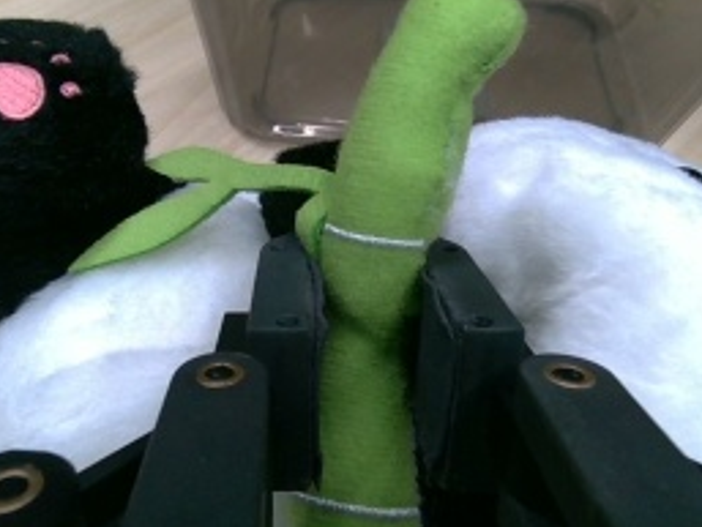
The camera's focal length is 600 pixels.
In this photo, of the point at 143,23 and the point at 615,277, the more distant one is the point at 143,23.
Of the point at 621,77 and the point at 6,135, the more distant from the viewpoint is the point at 621,77.
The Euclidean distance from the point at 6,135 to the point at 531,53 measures 17.9 centimetres.
